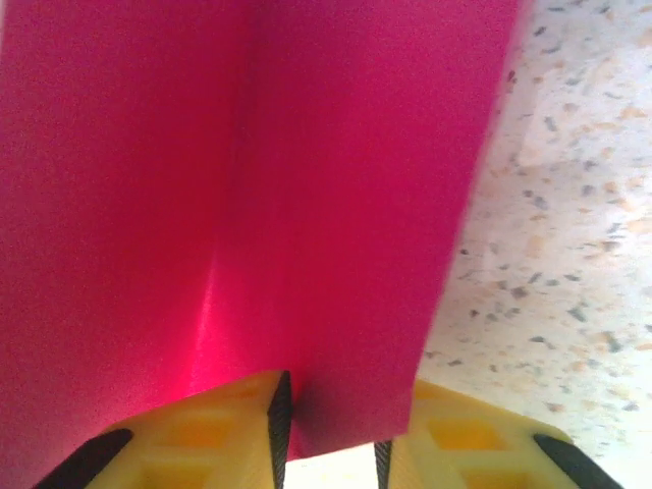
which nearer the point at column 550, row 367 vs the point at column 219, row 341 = The point at column 550, row 367.
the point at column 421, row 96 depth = 7.9 centimeters.
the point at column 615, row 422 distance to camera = 8.7 centimeters.
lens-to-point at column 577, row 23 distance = 8.4 centimeters.
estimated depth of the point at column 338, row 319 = 8.8 centimeters.
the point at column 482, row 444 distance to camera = 6.7 centimeters.
